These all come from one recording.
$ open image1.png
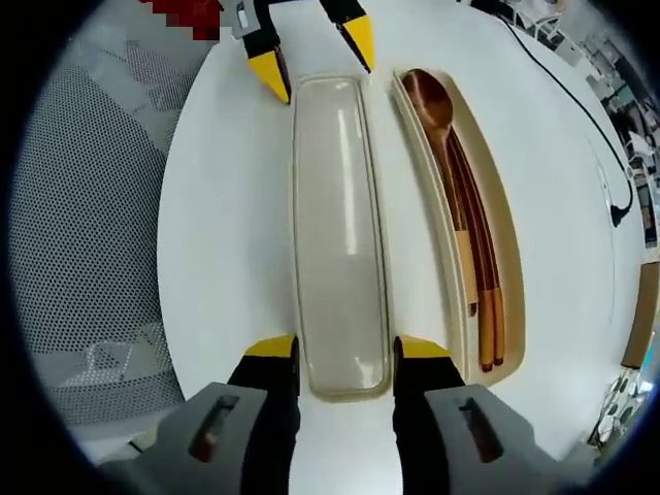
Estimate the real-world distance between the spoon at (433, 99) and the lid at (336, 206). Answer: About 11.0 centimetres
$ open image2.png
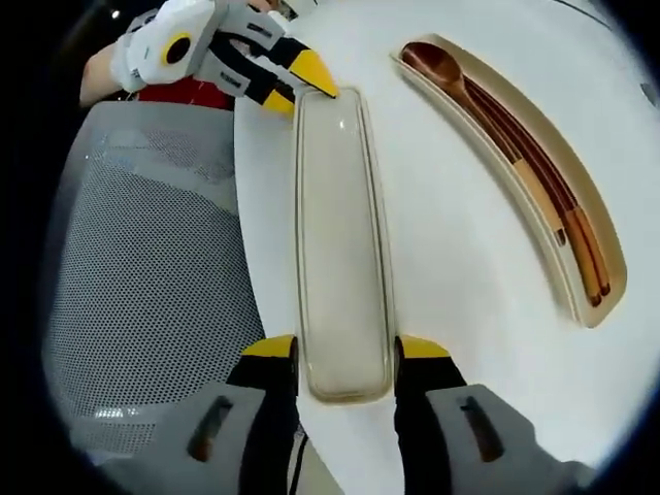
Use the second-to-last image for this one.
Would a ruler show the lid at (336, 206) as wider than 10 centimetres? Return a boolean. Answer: False
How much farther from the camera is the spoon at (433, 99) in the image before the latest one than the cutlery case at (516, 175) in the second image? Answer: 4.0 centimetres
